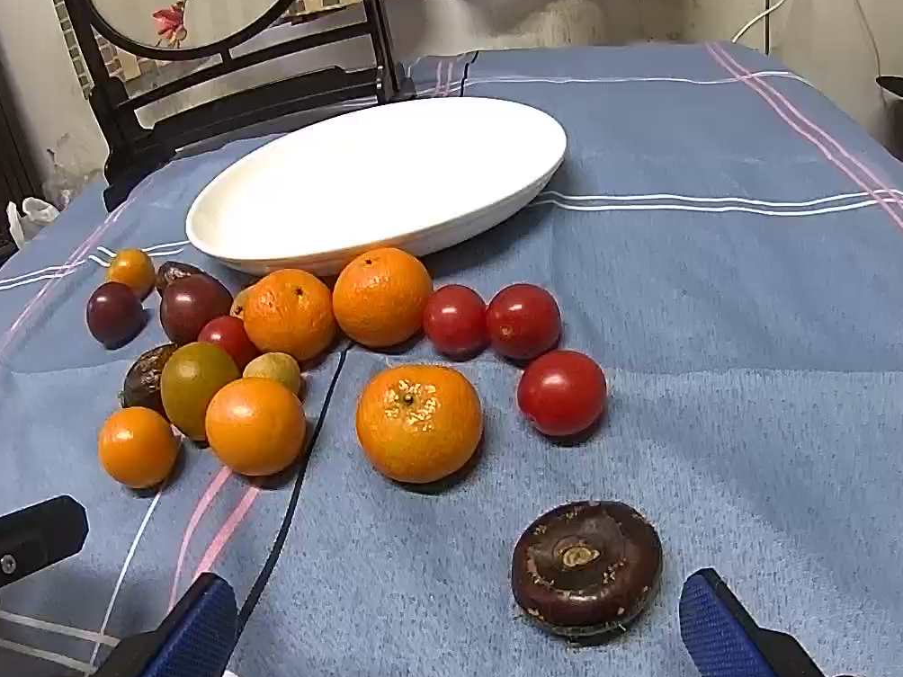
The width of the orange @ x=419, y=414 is 1.7 in.
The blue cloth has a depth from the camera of 6.7 in.
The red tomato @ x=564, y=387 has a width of 1.2 in.
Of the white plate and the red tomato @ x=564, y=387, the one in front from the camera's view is the red tomato.
